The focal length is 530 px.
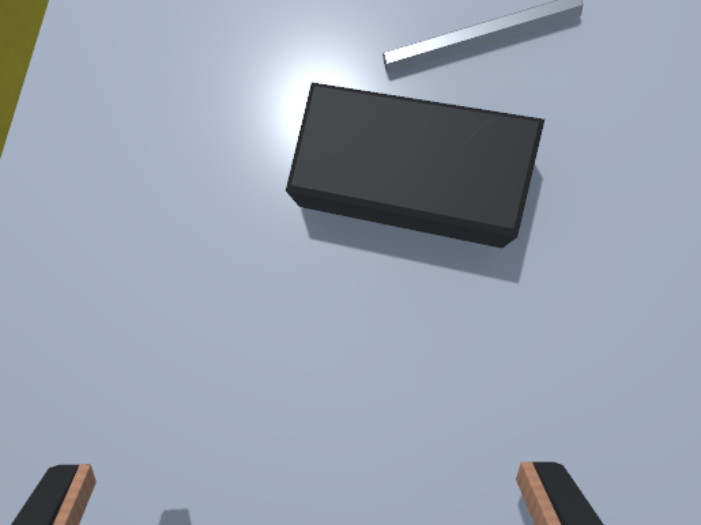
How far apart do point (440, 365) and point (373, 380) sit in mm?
18

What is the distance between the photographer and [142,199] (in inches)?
5.93

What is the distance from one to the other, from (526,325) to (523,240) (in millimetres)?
22

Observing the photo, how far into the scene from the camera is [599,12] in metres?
0.144

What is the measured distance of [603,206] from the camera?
0.455ft

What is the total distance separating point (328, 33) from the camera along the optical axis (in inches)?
5.94

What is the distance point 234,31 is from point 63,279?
88mm

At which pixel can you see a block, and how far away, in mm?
(414,163), 123 mm

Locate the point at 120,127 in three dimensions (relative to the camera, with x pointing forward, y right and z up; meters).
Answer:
(0.154, -0.068, 0.040)

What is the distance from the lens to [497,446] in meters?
0.134

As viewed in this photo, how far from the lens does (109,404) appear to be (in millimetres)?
144

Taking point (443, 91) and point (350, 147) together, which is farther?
point (443, 91)

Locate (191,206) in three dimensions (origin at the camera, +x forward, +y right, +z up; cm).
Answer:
(14.9, -4.6, 1.6)

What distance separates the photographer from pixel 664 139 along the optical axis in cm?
13.9

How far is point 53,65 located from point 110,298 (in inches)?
2.91

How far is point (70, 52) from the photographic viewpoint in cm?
15.8
